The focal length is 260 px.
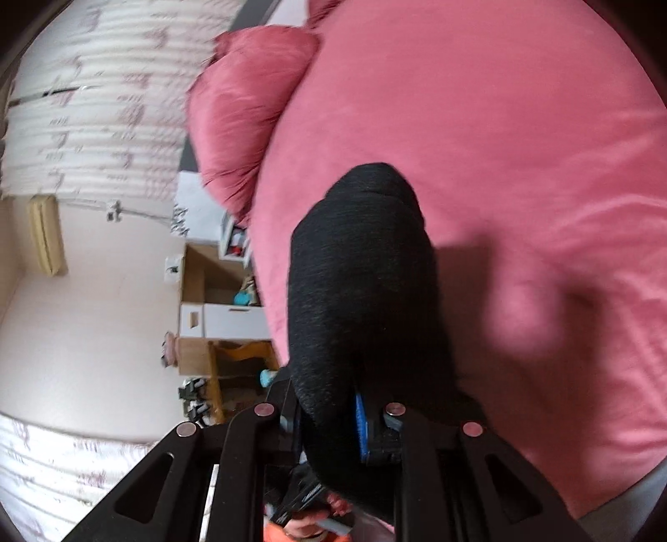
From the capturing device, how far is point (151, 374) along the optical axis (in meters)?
1.473

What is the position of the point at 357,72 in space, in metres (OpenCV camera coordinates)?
(0.065, -0.463, 0.394)

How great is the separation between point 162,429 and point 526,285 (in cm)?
190.6

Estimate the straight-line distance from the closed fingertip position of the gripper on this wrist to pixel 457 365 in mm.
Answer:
155

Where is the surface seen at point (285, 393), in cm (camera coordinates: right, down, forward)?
(-1.6, 3.9, 9.1)

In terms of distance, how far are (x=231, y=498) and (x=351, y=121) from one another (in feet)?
1.695

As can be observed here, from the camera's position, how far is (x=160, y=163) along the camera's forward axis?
1.351m

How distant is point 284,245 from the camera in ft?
2.031

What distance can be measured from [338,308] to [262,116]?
3.175ft

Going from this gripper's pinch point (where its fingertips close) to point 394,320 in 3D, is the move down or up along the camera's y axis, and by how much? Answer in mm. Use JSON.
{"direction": "up", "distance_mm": 24}

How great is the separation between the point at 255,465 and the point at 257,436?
13 mm

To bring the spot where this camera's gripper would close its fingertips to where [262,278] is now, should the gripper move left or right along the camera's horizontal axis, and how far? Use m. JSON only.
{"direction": "left", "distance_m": 0.204}

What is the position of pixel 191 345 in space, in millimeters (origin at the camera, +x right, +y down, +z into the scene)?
(-856, 344, 1428)

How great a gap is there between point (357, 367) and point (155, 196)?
205.1cm

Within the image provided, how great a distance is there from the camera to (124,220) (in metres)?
1.557

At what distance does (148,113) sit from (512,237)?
6.378 feet

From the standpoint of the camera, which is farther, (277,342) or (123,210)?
(123,210)

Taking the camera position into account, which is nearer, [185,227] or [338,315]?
[338,315]

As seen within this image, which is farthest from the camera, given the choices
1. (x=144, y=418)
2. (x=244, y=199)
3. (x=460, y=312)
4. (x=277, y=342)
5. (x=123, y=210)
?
(x=123, y=210)

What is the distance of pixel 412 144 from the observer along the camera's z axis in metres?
0.283

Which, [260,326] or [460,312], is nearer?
[460,312]

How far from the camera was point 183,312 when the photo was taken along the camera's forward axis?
59.10 inches

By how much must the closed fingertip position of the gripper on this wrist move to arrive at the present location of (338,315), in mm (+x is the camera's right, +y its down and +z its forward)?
(3, -27, -35)

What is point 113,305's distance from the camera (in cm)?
157.7

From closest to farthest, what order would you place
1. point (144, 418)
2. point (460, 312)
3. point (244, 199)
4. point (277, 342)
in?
point (460, 312), point (277, 342), point (244, 199), point (144, 418)

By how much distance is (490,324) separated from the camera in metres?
0.192

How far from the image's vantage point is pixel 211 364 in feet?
4.376
